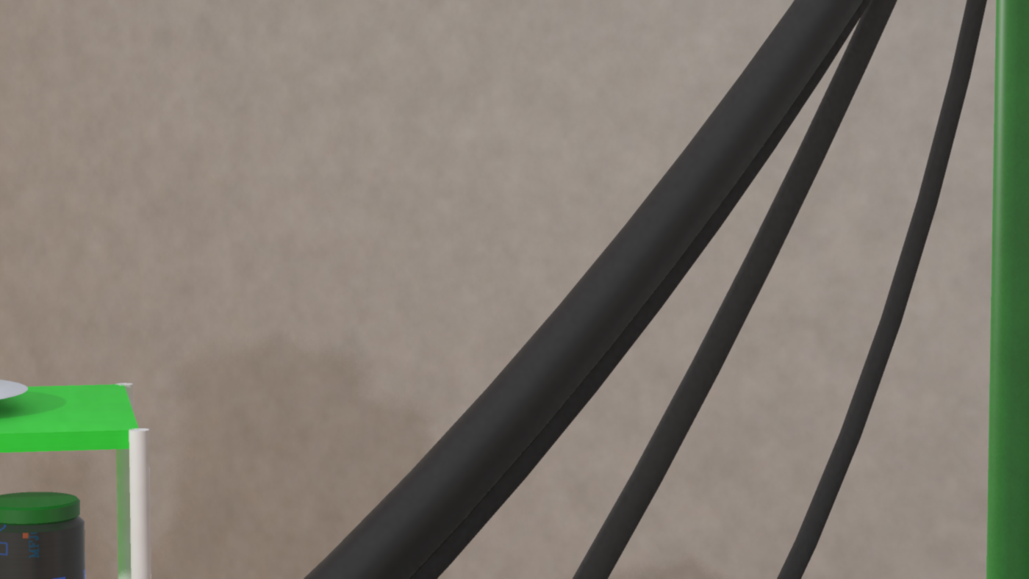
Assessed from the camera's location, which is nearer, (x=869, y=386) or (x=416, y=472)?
(x=416, y=472)

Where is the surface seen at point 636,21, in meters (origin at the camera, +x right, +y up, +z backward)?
(0.172, 0.377, -3.605)

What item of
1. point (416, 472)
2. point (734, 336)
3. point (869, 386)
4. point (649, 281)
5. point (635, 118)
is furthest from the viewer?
point (635, 118)

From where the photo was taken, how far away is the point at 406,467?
389.4 cm

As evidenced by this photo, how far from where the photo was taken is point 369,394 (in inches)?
154.42

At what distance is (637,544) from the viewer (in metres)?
3.67

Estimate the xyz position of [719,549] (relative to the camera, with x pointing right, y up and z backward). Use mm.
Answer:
(287, -365, -3597)

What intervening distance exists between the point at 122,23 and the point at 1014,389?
142.69 inches

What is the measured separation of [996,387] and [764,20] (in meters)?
2.89

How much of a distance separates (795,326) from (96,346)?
51.16 inches

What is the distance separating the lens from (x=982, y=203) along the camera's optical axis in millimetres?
3335

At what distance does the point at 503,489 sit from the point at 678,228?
7.0 centimetres

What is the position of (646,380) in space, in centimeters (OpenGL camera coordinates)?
(18.7, -13.0, -364.2)

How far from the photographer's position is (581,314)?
0.46m

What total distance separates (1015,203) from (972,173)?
2757 millimetres

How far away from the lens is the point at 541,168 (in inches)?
146.23

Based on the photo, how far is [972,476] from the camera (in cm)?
337.2

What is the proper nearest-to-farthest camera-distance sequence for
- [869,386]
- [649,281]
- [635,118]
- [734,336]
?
1. [649,281]
2. [734,336]
3. [869,386]
4. [635,118]

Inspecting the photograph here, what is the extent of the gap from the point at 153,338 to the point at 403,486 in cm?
378.5

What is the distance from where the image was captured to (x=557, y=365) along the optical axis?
445 millimetres

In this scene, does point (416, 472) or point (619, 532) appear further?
point (619, 532)

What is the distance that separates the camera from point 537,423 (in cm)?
43.9
